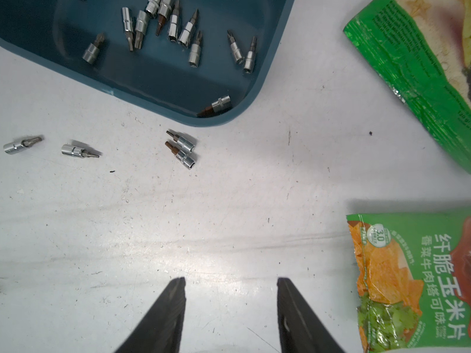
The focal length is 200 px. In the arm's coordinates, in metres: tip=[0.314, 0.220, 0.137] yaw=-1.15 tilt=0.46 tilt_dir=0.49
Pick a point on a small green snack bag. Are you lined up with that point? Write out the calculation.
Small green snack bag: at (429, 258)
Spot straight below the gripper: (237, 225)
Gap right in the picture ≈ 0.183 m
Gap up in the picture ≈ -0.020 m
Picture right, in the arm's axes = (cos(yaw), sin(yaw)) = (cos(-1.15), sin(-1.15)) = (0.408, -0.913)
Picture up, in the arm's axes = (-sin(yaw), cos(yaw)) = (0.913, 0.408)
Move = gap right * picture right + gap up * picture up = 0.183 * (0.408, -0.913) + (-0.020) * (0.913, 0.408) = (0.056, -0.175) m
Target = tip + move = (0.314, 0.220) + (0.056, -0.175) = (0.370, 0.045) m
Length of the move = sqrt(0.056^2 + (-0.175)^2) = 0.184 m
Lined up (within 0.02 m)? 0.184 >= 0.02, so no
